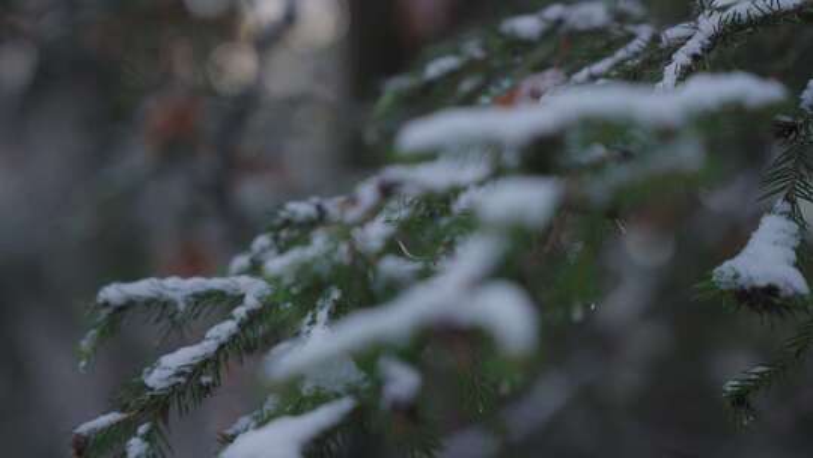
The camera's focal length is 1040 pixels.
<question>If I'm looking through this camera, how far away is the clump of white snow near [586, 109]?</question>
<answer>44.9 cm from the camera.</answer>
